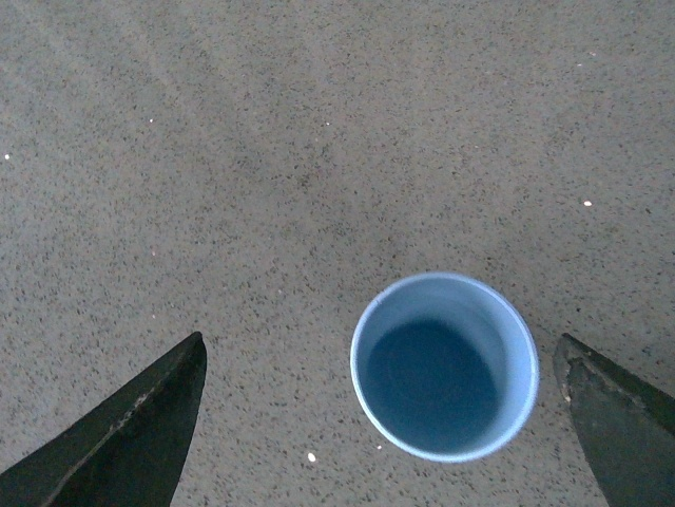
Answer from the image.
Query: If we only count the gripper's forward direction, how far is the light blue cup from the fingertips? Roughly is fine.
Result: Estimated 12 centimeters.
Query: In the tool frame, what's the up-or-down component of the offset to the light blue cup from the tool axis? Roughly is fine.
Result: 12 centimeters down relative to the gripper axis.
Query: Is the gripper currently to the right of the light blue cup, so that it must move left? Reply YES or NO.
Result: NO
